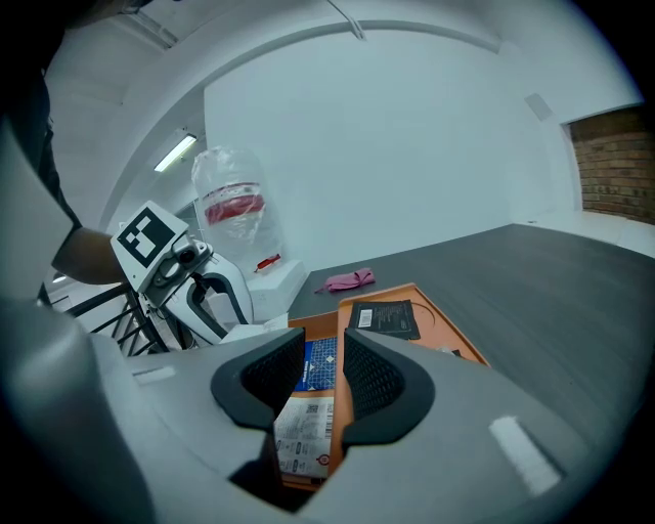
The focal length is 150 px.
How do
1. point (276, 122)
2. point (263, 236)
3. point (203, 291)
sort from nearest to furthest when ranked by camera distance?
point (203, 291)
point (263, 236)
point (276, 122)

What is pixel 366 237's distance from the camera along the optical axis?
64.5cm

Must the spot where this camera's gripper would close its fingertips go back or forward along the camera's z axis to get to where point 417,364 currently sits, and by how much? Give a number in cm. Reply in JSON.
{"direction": "back", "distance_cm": 4.9}

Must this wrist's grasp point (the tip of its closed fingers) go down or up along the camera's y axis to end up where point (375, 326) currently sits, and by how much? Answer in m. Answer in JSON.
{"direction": "down", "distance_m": 0.035}

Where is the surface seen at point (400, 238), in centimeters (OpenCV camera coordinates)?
(31.1, -7.3, 62.8)

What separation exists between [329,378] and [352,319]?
0.091 m

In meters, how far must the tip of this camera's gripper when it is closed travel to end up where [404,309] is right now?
0.141

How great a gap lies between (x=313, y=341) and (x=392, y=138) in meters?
0.753

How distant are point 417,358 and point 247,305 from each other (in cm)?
17.5

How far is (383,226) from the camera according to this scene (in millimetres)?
624

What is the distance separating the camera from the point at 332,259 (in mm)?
687

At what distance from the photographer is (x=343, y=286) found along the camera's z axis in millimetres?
452

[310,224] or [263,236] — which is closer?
[263,236]

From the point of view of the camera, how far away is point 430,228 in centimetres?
59.9

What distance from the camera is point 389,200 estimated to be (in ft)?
1.945

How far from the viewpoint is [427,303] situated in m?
0.188

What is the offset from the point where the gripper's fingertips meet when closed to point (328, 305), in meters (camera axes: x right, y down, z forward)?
(0.007, 0.076, 0.287)

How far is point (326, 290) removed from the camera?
0.483m

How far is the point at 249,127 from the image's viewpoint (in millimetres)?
565

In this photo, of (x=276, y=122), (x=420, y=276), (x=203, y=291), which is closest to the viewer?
(x=203, y=291)

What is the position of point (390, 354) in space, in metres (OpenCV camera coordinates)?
(0.032, 0.051, 0.069)

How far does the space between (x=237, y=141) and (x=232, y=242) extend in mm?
569

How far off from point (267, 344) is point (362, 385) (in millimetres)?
64

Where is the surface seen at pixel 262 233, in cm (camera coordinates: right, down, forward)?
(-19.9, -6.7, 44.9)

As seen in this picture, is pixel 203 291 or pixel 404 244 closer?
pixel 203 291

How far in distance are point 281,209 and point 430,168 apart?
665mm

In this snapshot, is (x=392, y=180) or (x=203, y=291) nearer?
(x=203, y=291)
